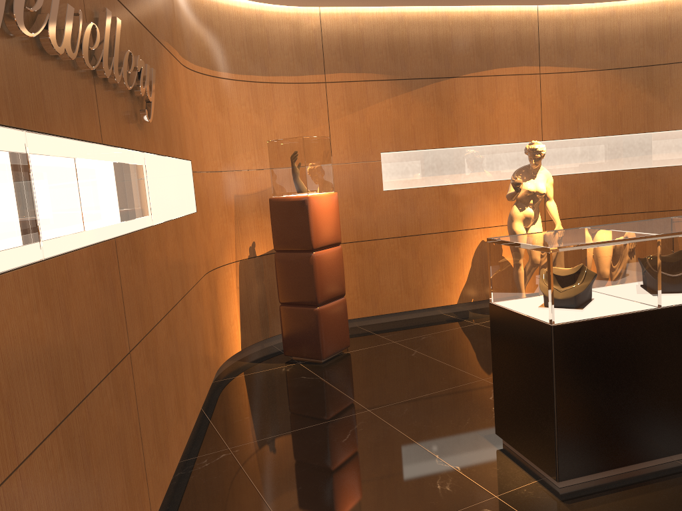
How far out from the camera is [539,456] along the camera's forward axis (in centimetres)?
305

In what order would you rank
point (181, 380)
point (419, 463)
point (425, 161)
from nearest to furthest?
point (419, 463) → point (181, 380) → point (425, 161)

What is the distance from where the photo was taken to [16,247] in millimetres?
1687

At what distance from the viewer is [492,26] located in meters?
6.43

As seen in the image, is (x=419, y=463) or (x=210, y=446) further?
(x=210, y=446)

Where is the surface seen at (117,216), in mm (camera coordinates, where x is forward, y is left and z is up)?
(2649, 1002, 175)

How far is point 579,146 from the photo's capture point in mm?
6839

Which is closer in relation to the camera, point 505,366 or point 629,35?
point 505,366

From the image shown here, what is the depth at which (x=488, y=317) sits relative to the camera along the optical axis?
6.41 m

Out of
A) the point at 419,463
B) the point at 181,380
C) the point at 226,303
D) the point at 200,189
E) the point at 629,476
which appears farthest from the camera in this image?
the point at 226,303

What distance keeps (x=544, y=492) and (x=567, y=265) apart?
114 centimetres

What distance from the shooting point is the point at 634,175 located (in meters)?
6.89

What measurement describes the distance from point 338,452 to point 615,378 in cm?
161

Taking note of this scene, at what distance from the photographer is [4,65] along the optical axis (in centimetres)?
170

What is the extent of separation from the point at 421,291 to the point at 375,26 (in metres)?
2.85

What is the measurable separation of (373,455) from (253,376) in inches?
73.0

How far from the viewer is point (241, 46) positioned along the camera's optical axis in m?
5.52

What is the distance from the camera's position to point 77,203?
218 cm

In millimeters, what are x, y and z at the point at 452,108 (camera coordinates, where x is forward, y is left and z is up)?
(6417, -1212, 1596)

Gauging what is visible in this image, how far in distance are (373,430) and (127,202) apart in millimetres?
2097

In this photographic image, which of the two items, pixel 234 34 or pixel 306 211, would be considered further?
pixel 234 34

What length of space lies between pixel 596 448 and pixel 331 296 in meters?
2.79

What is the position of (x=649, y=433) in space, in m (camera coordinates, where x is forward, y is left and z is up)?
(3.03, -1.58, -0.91)
